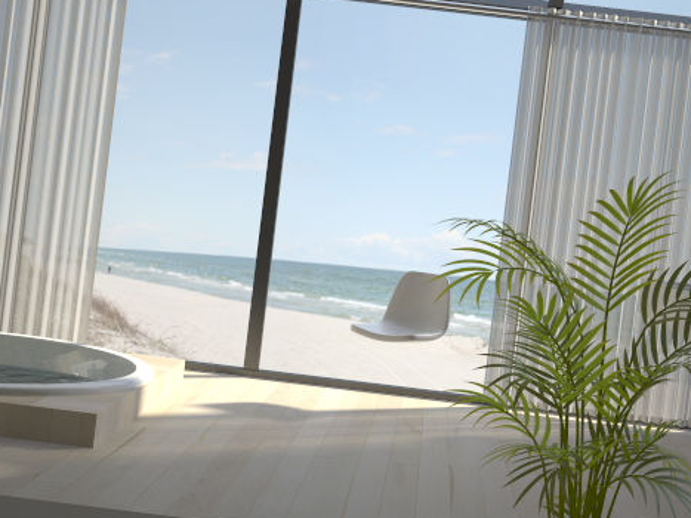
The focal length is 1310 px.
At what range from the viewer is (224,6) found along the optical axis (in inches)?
666

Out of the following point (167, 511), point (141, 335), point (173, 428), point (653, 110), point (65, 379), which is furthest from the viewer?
point (141, 335)

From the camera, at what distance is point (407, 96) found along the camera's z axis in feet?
56.1

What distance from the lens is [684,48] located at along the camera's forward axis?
669 centimetres

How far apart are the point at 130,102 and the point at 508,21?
196 inches

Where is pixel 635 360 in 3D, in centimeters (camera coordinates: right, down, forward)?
(72, 25, 322)

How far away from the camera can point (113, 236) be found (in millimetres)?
16803

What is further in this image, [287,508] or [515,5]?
[515,5]

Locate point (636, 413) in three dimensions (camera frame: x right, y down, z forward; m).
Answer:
(1.51, 0.80, 6.77)

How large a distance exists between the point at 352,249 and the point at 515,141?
414 inches

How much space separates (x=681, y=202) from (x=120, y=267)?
11.2 m

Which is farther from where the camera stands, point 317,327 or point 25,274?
point 317,327

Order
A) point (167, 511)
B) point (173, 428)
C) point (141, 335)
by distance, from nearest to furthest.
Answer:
point (167, 511), point (173, 428), point (141, 335)

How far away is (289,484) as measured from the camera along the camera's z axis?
181 inches

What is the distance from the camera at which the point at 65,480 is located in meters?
4.31

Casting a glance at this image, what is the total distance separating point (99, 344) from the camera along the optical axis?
1687cm

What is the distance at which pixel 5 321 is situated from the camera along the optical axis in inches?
275

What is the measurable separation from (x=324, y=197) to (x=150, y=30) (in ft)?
10.2

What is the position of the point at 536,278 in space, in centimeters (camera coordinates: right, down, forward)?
(99, 10, 676)

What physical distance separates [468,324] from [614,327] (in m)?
10.4

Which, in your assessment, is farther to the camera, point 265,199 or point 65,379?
point 265,199

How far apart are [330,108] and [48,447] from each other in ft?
41.6

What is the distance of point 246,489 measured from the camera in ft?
14.6
